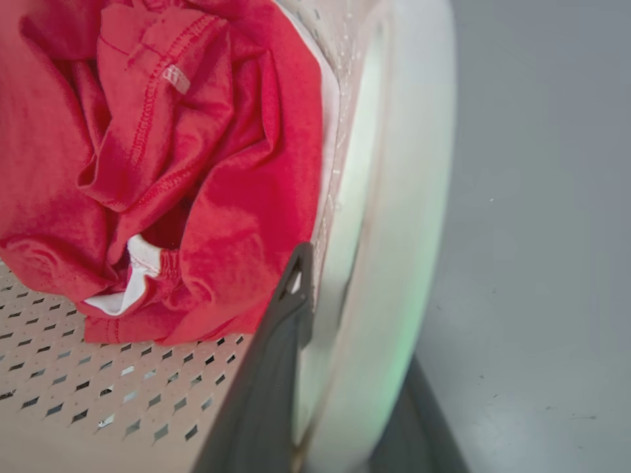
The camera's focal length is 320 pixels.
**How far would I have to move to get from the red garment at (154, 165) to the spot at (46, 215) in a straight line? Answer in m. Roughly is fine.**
0.07 m

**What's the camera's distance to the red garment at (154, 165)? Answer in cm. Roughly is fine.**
18 cm

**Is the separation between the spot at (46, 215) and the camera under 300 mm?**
Yep

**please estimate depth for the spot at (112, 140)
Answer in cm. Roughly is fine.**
17 cm

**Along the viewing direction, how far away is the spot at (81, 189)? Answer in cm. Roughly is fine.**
17 cm

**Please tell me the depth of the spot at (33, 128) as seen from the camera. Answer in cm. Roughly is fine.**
17 cm

